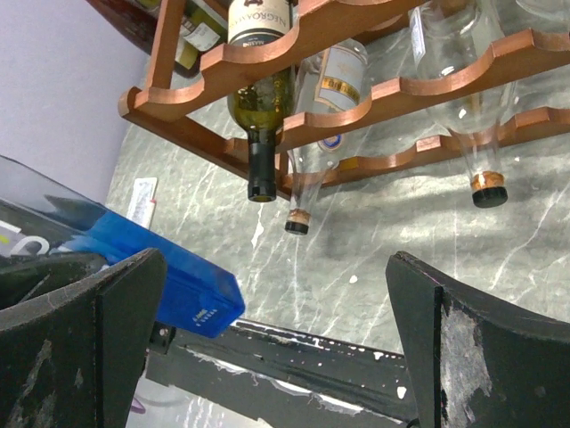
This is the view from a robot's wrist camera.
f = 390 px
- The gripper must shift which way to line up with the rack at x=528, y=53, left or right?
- Right.
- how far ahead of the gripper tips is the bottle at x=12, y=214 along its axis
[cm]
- Roughly 8.9 centimeters.
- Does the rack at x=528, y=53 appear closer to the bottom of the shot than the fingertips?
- No.
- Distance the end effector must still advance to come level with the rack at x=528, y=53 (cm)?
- Roughly 18.0 centimeters.
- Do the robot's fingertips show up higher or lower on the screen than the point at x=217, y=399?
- Higher.
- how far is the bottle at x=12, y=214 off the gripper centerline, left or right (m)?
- Left: 0.190 meters.
